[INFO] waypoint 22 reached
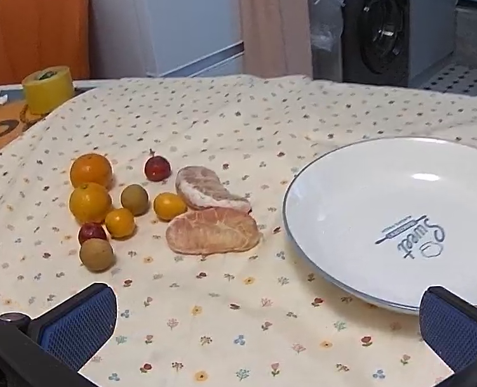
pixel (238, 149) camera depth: 49.8 centimetres
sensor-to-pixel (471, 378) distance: 6.5 centimetres
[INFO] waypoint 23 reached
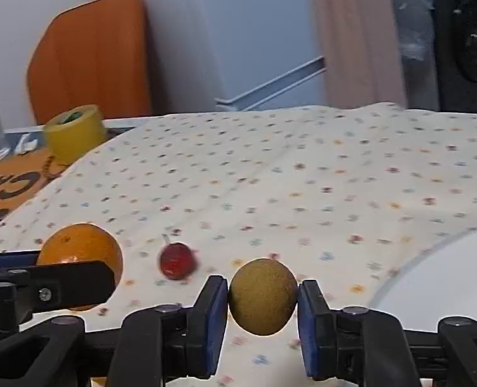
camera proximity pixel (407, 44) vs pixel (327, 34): pixel (327, 34)
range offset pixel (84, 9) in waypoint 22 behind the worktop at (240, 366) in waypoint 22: 87.0 centimetres
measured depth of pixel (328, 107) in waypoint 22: 56.8 centimetres
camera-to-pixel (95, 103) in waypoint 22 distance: 66.1 centimetres
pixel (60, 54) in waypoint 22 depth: 118.0 centimetres
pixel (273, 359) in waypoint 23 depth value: 24.8 centimetres
